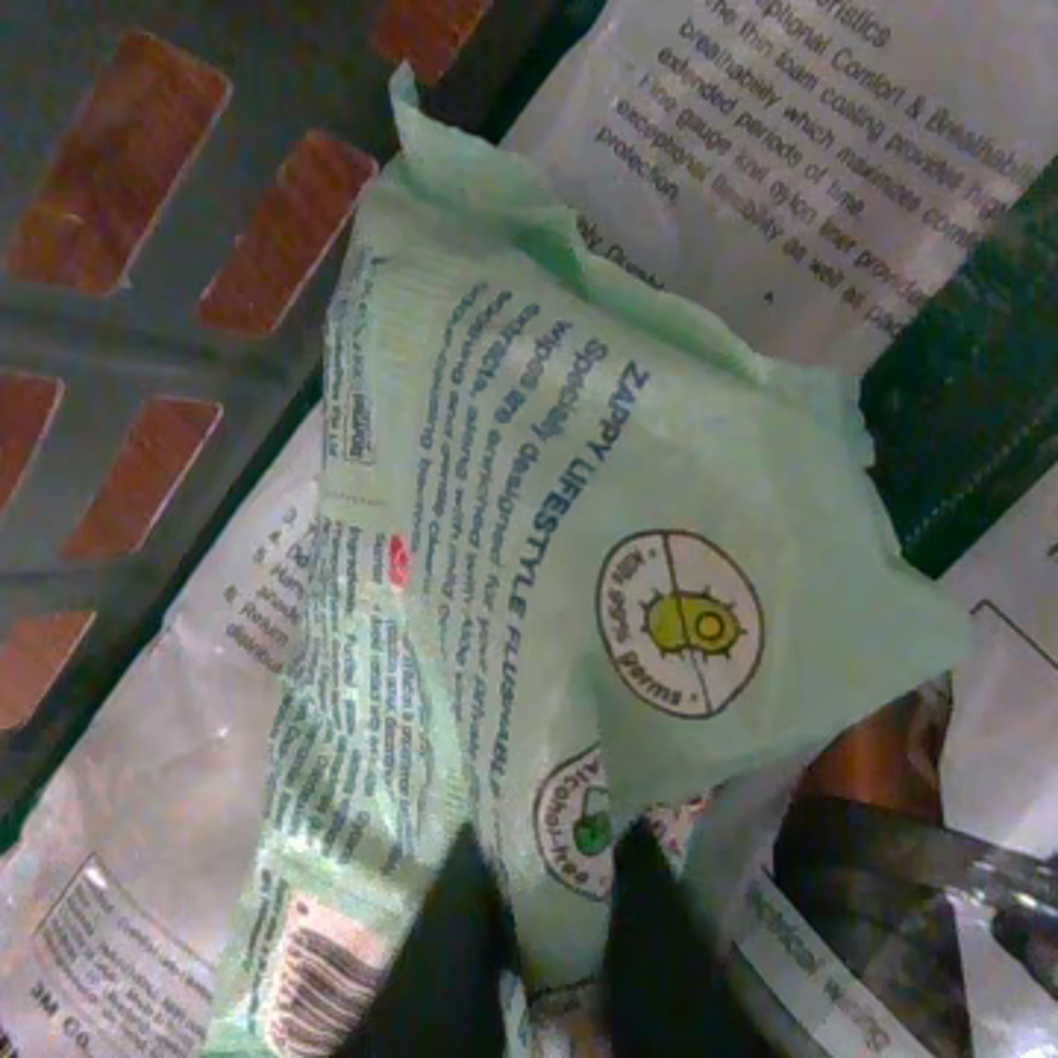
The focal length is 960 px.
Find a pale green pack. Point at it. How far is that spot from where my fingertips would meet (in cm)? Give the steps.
Where the fingertips would meet: pixel (557, 868), depth ≈ 9.5 cm
Pale green pack: pixel (618, 601), depth ≈ 8.1 cm
Forward = object depth - fingertip depth = 8.1 - 9.5 = -1.4 cm
Right of the fingertips ≈ 0.5 cm
Down from the fingertips ≈ -2.8 cm
Distance = √(forward² + right² + down²) = √((-1.4)² + 0.5² + (-2.8)²) = 3.2 cm
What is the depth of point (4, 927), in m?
0.15
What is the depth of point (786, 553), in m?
0.08
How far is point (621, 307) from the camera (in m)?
0.09
